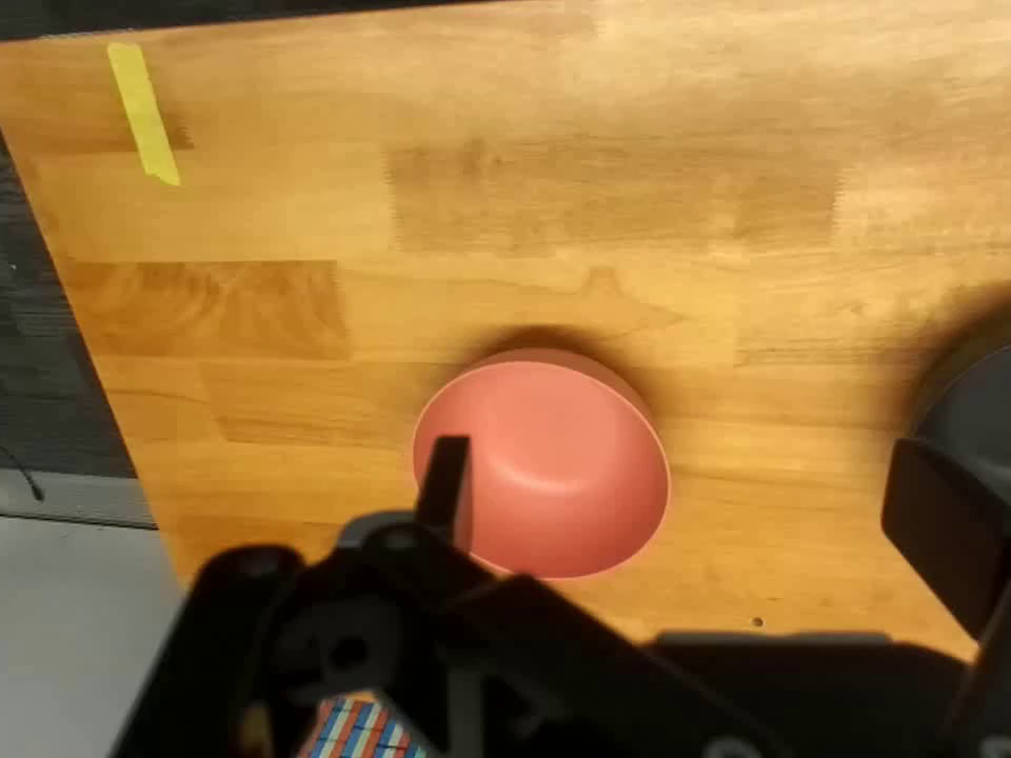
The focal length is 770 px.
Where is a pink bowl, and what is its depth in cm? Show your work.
Position in the image: (570, 475)
Endpoints: (477, 364), (615, 565)
Apparent size = √((615 − 477)² + (565 − 364)²) = 244 px
Physical size ≈ 16.7 cm
Distance = focal length × physical size ÷ apparent size = 770 × 16.7 ÷ 244 = 52.7 cm
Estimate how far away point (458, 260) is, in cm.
50.5
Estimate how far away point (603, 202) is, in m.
0.466
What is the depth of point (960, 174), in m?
0.418
